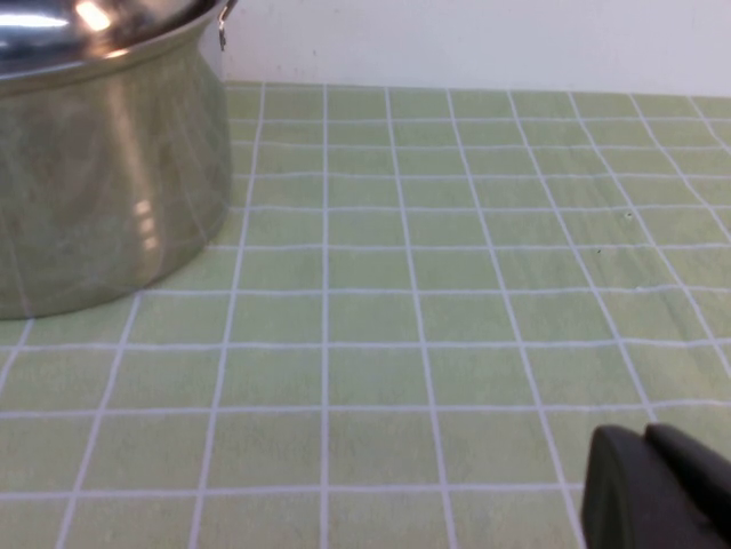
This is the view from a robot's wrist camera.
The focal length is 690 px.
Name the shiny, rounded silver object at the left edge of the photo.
It looks like a metal cooking pot.
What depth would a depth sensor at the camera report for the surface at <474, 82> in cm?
The distance from the camera to the surface at <474, 82> is 55.0 centimeters.
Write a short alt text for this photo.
A green surface with a pale grid of lines, with part of a shiny metal vessel at the upper left and a dark gripper tip at the lower right.
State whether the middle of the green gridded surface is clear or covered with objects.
The middle of the surface is clear, with no objects resting on it.
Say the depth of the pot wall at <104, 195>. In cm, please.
The distance from the camera to the pot wall at <104, 195> comes out to 31.4 centimeters.
